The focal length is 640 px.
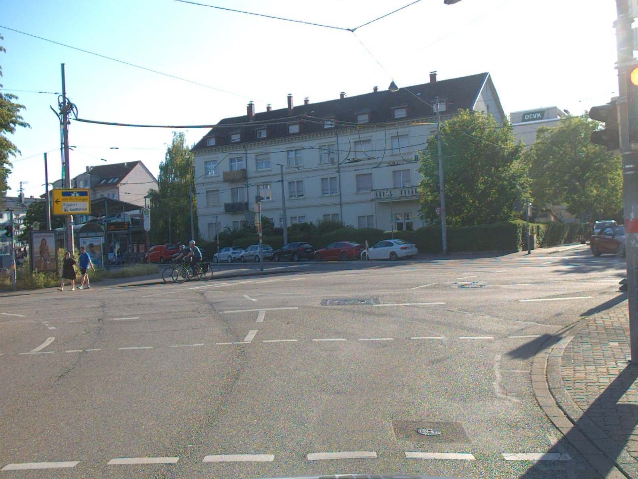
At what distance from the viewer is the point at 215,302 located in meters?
14.9

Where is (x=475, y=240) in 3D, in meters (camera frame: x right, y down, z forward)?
(10.67, 0.05, 43.65)

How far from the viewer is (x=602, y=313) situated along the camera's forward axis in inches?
405

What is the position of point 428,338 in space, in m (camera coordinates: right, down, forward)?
(1.57, 1.35, 9.22)

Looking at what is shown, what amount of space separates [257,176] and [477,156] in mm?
34720

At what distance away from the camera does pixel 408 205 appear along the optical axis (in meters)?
67.8

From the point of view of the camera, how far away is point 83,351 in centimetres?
935

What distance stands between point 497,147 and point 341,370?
43587mm

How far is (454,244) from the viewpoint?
44.7m

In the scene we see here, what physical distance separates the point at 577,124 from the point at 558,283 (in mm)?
66790

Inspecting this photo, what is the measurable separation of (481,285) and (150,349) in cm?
978

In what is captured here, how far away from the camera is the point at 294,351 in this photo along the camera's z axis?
8454 millimetres

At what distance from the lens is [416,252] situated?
147 ft

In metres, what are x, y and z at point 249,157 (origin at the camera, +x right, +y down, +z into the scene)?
(-8.40, -9.45, 77.93)

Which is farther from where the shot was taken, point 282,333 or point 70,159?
point 70,159

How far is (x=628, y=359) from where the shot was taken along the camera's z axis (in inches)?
281

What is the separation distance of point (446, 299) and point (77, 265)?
1986cm

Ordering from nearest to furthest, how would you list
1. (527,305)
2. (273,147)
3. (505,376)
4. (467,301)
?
(505,376) < (527,305) < (467,301) < (273,147)

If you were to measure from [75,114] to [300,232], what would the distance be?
28.6 metres

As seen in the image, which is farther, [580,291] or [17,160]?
[17,160]

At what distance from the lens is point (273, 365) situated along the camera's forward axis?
25.2 ft

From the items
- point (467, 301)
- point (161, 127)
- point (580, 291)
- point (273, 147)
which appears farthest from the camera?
point (273, 147)
